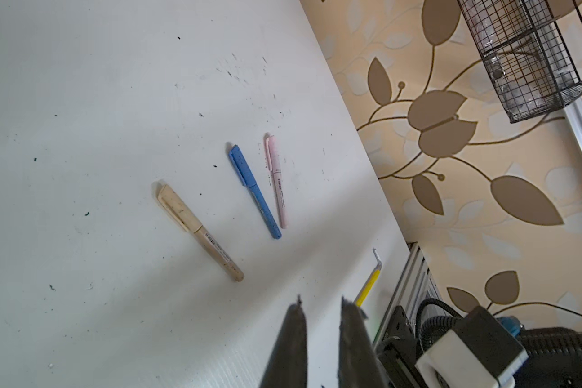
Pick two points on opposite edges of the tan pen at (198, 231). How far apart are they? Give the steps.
Actual span ≈ 13.9 cm
Opposite edges: (157, 186), (242, 280)
Apparent span = √((242 − 157)² + (280 − 186)²) = 127 px
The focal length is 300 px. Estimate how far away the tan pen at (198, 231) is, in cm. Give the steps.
Distance = focal length × actual span / apparent span = 300 × 13.9 / 127 = 32.8 cm
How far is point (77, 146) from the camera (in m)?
0.280
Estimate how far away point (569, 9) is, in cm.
53.7
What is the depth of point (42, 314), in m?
0.228
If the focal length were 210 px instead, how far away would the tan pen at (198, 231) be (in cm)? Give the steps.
Distance = focal length × actual span / apparent span = 210 × 13.9 / 127 = 23.0 cm
